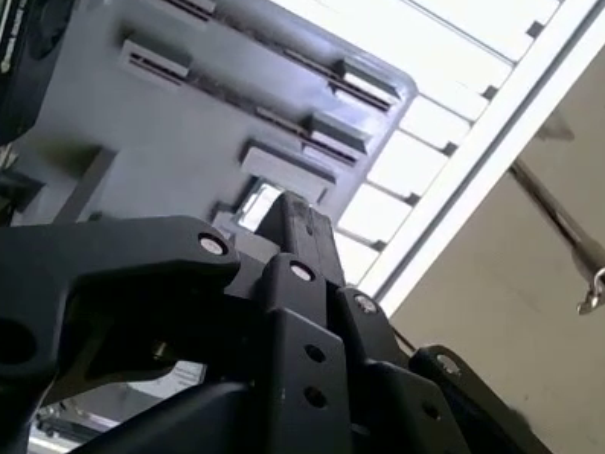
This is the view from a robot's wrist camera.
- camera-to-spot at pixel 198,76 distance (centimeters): 33.7
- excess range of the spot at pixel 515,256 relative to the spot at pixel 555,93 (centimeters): 102.5
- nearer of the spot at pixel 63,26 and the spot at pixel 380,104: spot at pixel 63,26
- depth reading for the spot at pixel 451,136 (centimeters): 37.3
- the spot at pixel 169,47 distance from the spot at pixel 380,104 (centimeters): 12.1
